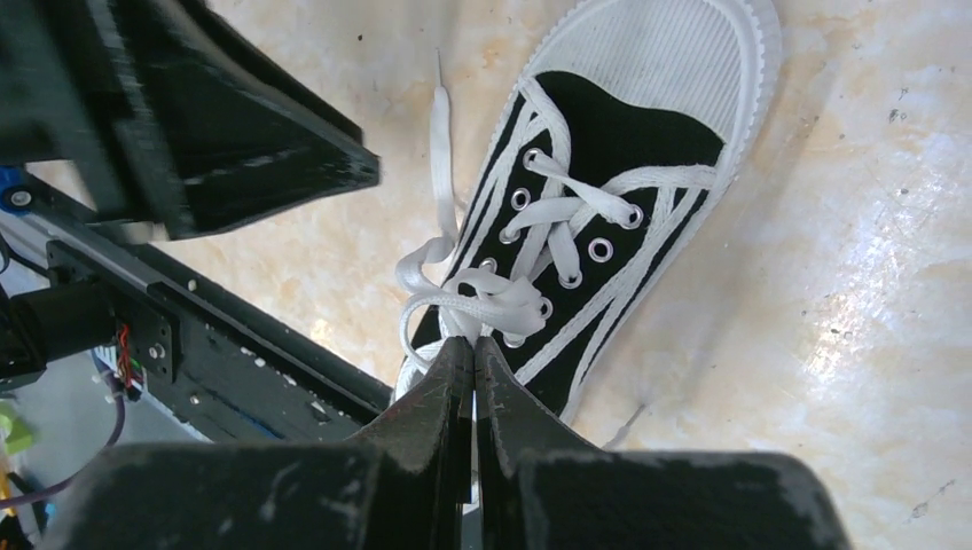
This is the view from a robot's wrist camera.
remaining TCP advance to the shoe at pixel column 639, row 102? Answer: 2.9 inches
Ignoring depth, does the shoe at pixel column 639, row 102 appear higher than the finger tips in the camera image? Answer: Yes
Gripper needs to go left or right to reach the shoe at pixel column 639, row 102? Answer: Right
